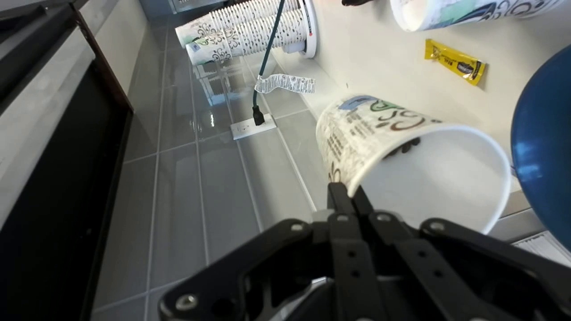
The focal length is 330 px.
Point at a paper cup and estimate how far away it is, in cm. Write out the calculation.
Pixel: (421, 14)
Endpoints: (394, 15), (532, 15)
Span in pixels = 532 - 394 = 138 px
True span ≈ 12.7 cm
Distance from the camera = focal length · true span / span in pixels = 330 · 12.7 / 138 = 30.4 cm
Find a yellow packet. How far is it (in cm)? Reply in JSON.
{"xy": [469, 67], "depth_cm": 41.3}
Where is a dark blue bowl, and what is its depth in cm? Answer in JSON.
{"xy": [542, 115], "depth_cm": 27.5}
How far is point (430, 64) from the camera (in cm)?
49.9
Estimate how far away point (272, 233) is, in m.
0.116
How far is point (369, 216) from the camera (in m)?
0.131
